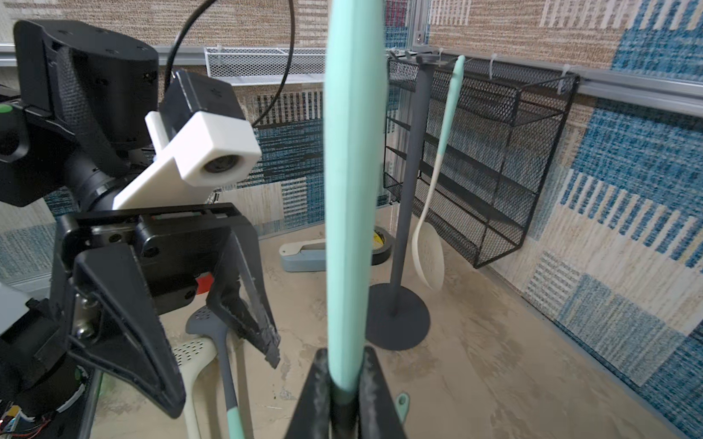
**Question:** which of the dark grey utensil rack at (x=408, y=174) and the point at (x=316, y=200) does the camera see from farther away
**Answer:** It would be the point at (x=316, y=200).

**Question:** is the point at (x=454, y=133) behind the mint handle at (x=353, y=174) depth-wise
**Answer:** yes

**Question:** Is distance camera to the point at (x=131, y=330) smaller than 30 cm?
**Answer:** yes

**Question:** Who's closer to the camera, the point at (x=43, y=351) or the point at (x=7, y=282)?
**Answer:** the point at (x=43, y=351)

**Question:** Looking at this photo, what's the depth of the point at (x=213, y=171)? Answer in cm.
**Answer:** Approximately 15.3 cm.

**Question:** Is the separation between the point at (x=589, y=277) and the camera under 100 cm?
**Answer:** yes

